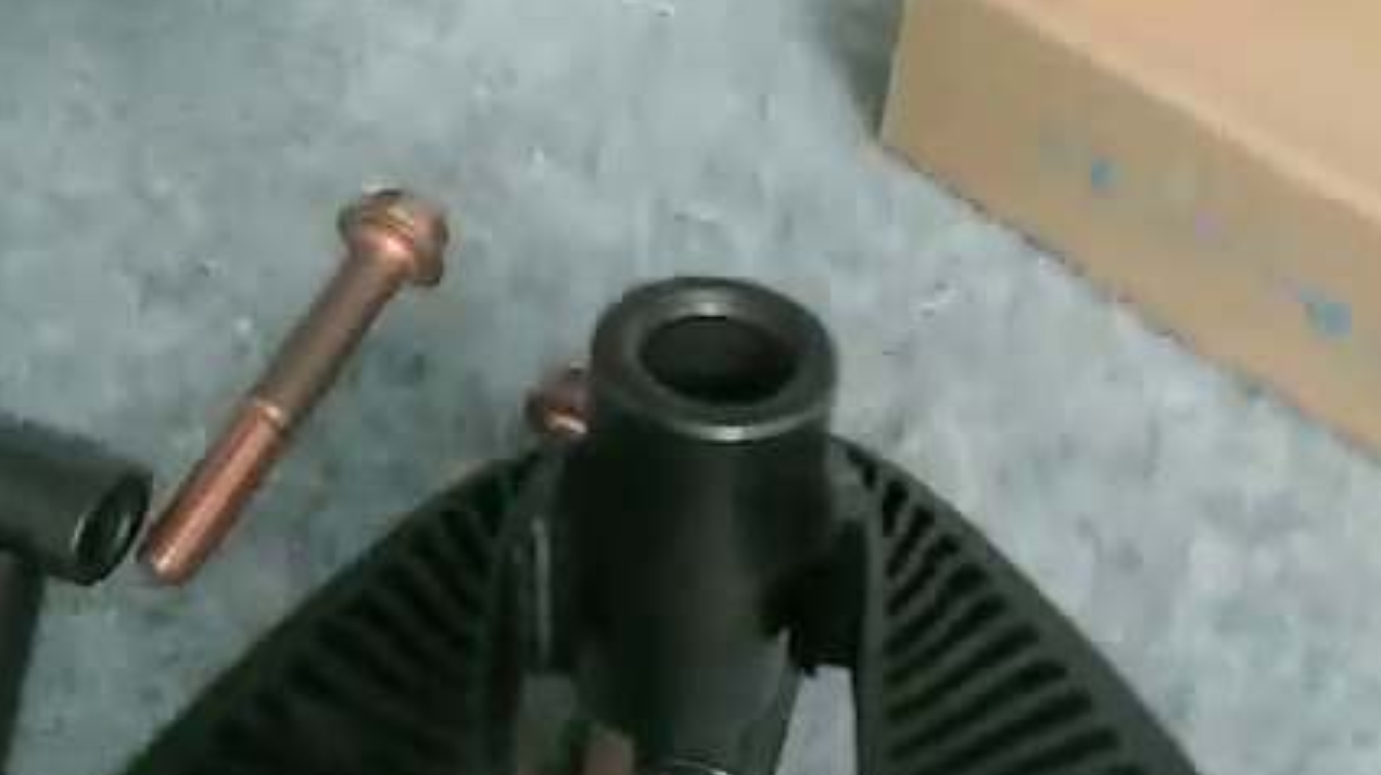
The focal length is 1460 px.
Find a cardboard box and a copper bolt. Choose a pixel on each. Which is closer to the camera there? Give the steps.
Cardboard box: pixel (1353, 37), depth: about 33.3 cm
Copper bolt: pixel (395, 232), depth: about 26.0 cm
Compare the depths: 26.0 < 33.3
Closer: copper bolt
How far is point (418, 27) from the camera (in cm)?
30.9
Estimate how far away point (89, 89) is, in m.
0.29
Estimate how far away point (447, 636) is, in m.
0.10
